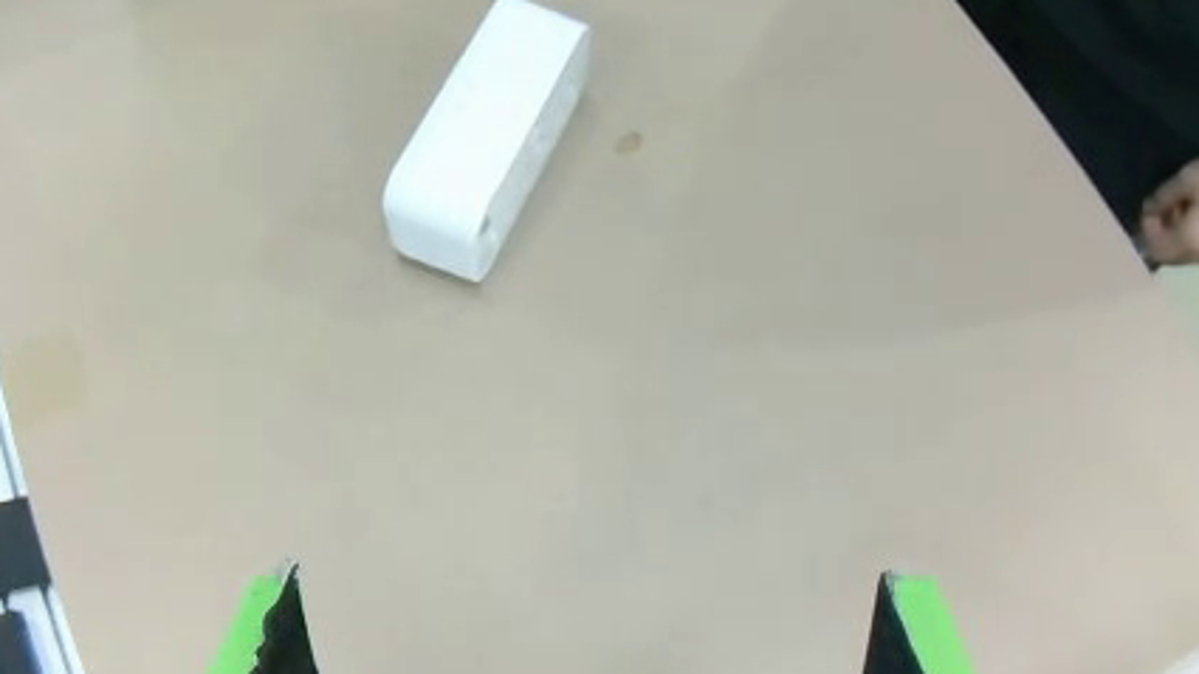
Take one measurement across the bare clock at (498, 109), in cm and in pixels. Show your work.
Physical span: about 14.0 cm
Endpoints: (417, 264), (552, 10)
Apparent span = sqrt((552 - 417)^2 + (264 - 10)^2) = 288 px
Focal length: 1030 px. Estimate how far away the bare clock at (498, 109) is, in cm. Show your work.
Distance from the camera = focal length * physical span / apparent span = 1030 * 14.0 / 288 = 50.1 cm
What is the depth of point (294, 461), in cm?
47.1
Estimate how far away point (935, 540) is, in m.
0.456
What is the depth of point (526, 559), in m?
0.455
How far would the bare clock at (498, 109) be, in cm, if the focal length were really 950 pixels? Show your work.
Distance from the camera = focal length * physical span / apparent span = 950 * 14.0 / 288 = 46.2 cm
